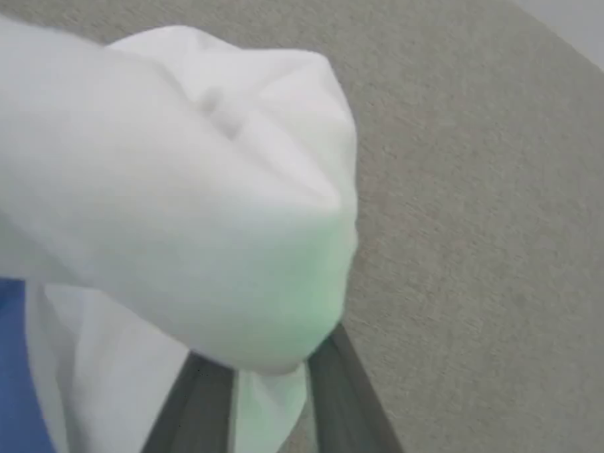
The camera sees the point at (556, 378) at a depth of 7.9 inches.
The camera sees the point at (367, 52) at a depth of 7.7 inches.
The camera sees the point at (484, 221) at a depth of 7.8 inches.
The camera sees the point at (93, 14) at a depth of 5.8 inches.
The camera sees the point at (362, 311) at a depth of 6.6 inches.
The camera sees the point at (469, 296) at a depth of 7.4 inches.
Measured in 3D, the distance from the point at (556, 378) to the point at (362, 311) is 5.2 inches.
